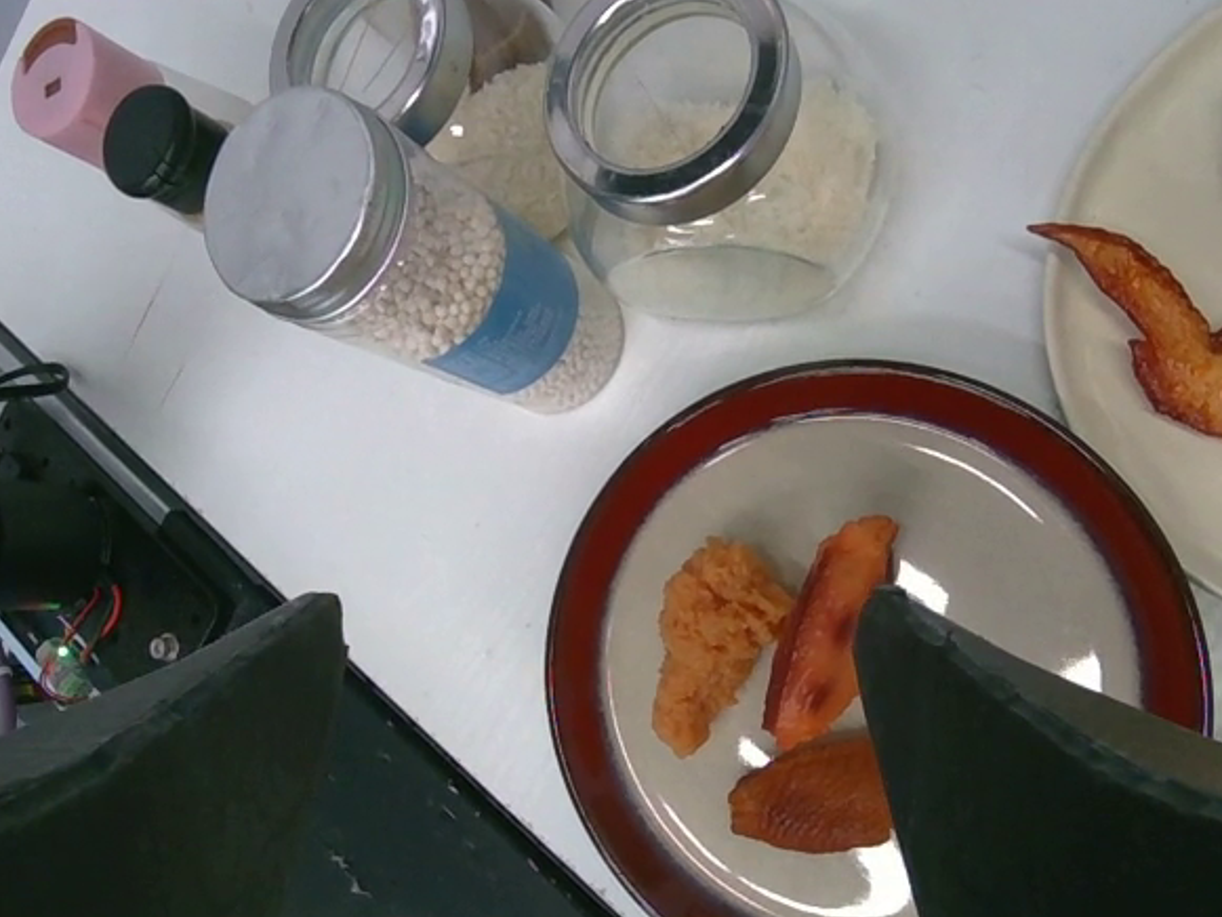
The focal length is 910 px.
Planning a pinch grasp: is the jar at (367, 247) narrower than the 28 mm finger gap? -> No
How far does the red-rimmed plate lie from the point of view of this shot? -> I'd say 305 mm.
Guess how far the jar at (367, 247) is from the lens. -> Looks like 219 mm.
